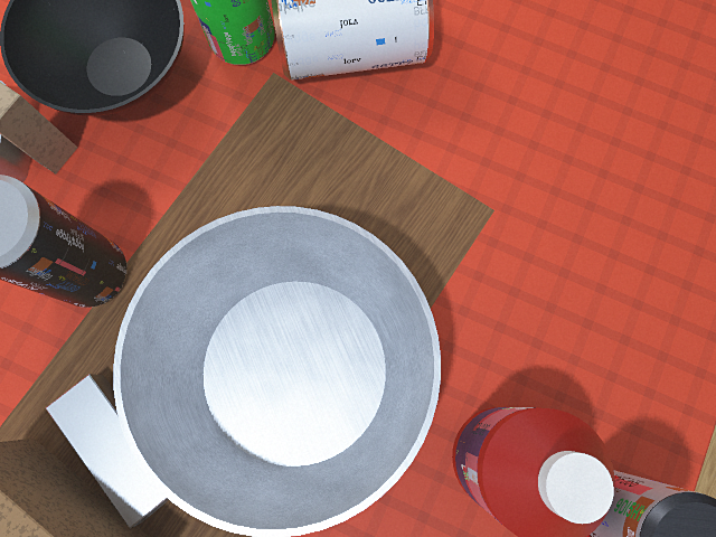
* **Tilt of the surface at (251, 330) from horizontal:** 0°
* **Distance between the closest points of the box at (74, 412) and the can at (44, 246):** 49 mm
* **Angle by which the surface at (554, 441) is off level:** 55°
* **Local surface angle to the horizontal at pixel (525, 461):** 55°
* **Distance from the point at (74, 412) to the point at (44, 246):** 130 mm
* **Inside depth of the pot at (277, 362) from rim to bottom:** 94 mm
